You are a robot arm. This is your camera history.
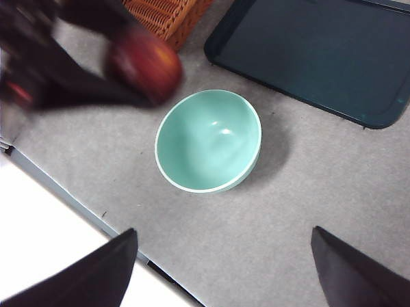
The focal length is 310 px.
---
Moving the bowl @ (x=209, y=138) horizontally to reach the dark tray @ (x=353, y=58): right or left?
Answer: Right
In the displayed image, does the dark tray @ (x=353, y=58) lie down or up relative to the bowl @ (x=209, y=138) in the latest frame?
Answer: Up
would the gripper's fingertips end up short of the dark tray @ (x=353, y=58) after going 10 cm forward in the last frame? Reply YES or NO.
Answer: YES
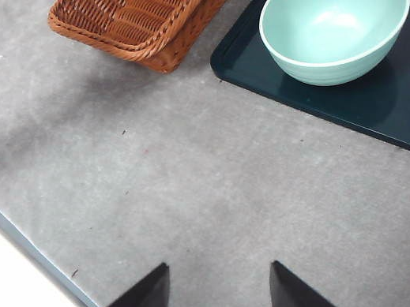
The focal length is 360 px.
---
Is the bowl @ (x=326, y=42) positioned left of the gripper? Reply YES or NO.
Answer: NO
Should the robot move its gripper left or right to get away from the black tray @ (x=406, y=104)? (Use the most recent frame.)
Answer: Left
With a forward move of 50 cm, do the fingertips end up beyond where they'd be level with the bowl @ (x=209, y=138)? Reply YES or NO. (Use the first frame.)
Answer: YES
